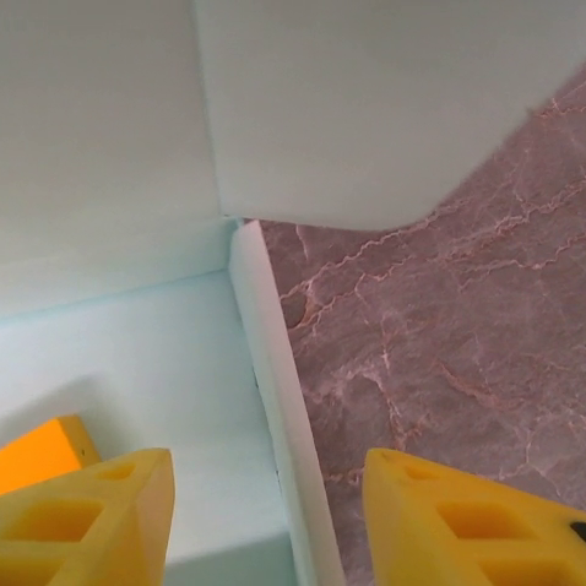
1. When the paper box @ (117, 356) is dragged toward the photo's centre, which side of it leads, left or right?
right
2. If you ran np.flipud on the photo, which side would the orange block @ (12, 464) appear on, left or right?
left
